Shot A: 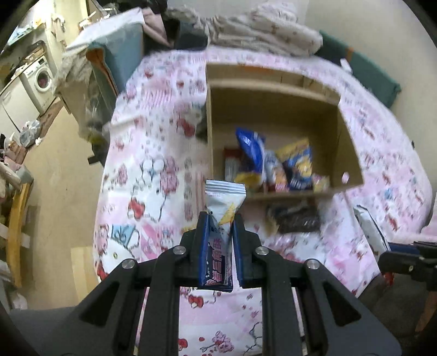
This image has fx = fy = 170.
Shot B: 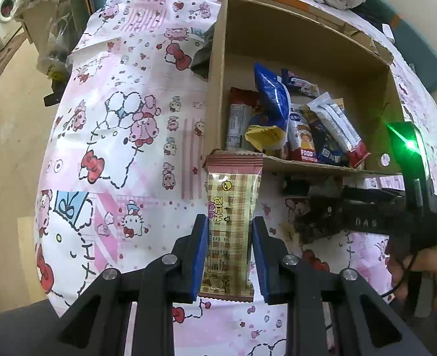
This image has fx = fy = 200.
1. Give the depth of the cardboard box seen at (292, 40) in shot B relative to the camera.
In camera coordinates, the cardboard box seen at (292, 40) in shot B has a depth of 0.208 m.
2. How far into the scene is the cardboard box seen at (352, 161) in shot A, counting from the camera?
The camera's distance to the cardboard box seen at (352, 161) in shot A comes out to 0.254 m.
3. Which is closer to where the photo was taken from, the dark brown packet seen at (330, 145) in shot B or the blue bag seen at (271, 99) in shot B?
In the depth comparison of the dark brown packet seen at (330, 145) in shot B and the blue bag seen at (271, 99) in shot B, the closer one is the blue bag.
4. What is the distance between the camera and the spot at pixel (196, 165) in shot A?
The camera's distance to the spot at pixel (196, 165) in shot A comes out to 0.330 m.
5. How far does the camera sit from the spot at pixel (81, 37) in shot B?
The distance between the lens and the spot at pixel (81, 37) in shot B is 0.262 m.
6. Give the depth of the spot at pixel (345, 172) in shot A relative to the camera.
The camera sees the spot at pixel (345, 172) in shot A at a depth of 0.278 m.
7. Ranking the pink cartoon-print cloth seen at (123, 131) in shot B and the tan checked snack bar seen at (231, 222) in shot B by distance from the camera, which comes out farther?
Of the pink cartoon-print cloth seen at (123, 131) in shot B and the tan checked snack bar seen at (231, 222) in shot B, the more distant from the viewpoint is the pink cartoon-print cloth.
